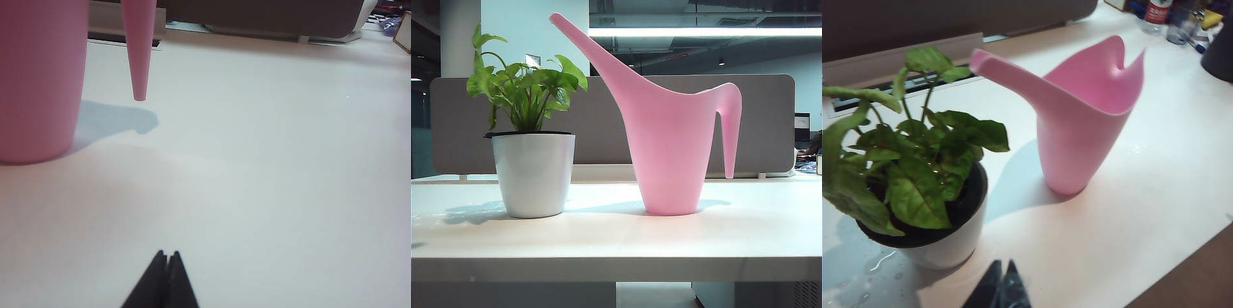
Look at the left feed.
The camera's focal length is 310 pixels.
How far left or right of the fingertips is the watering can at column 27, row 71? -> Left: 137 millimetres
